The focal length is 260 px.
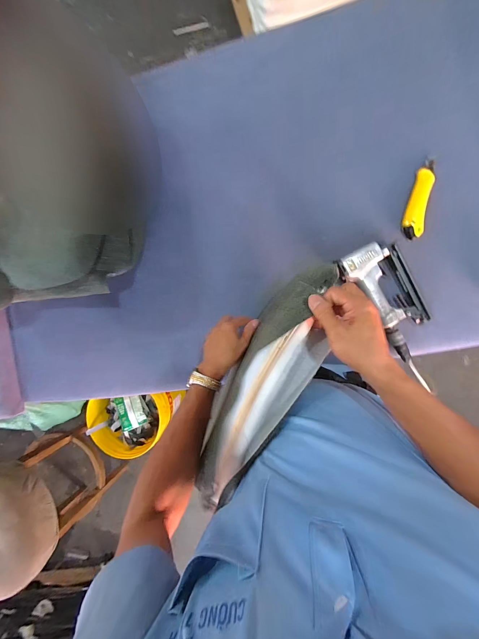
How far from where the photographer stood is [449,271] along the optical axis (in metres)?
0.530

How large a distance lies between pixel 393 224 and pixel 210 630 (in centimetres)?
65.3

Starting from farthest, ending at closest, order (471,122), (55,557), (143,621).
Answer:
(55,557) > (471,122) > (143,621)

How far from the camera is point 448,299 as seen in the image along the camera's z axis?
0.533 meters

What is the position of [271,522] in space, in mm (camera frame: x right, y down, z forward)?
(27, 175, 222)

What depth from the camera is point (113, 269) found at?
1.687 ft

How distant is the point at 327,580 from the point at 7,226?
651 millimetres

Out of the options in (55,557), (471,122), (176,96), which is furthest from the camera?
(55,557)

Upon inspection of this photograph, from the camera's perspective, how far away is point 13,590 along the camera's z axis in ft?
3.089

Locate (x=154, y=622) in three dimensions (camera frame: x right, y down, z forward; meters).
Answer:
(-0.068, 0.241, 0.206)

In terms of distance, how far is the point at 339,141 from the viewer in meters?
0.574

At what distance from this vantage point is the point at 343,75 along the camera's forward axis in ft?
1.899

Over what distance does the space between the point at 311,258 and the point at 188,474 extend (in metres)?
0.470

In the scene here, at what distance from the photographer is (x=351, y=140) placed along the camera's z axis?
56.7 cm

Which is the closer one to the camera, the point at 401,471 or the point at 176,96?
the point at 401,471

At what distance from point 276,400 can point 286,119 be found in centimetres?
62.9

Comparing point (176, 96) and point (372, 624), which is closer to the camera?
point (372, 624)

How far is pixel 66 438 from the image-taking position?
1247 mm

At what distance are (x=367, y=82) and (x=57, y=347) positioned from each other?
3.215 feet

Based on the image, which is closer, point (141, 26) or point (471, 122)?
point (471, 122)

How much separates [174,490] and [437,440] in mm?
335

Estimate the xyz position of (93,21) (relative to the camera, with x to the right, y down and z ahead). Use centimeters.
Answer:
(-71.9, -146.4, 127.2)

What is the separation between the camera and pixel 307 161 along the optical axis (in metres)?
0.586
